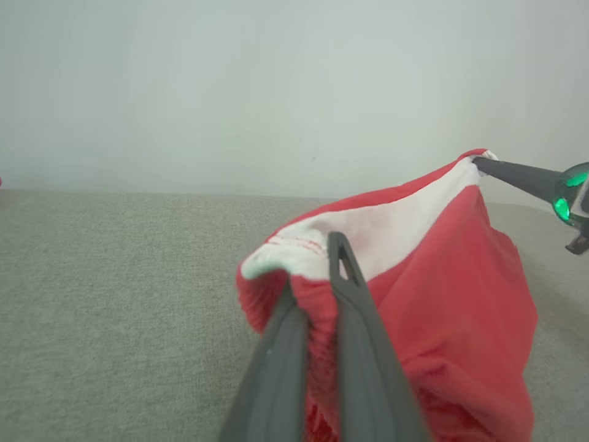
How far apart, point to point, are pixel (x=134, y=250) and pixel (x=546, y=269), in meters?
0.453 meters
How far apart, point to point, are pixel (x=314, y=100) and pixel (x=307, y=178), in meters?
0.128 meters
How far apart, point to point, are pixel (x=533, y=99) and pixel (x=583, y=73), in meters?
0.139 meters
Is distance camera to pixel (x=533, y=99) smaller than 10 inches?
no
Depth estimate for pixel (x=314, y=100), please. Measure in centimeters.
46.1 centimeters
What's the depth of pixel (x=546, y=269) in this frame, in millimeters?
339 millimeters
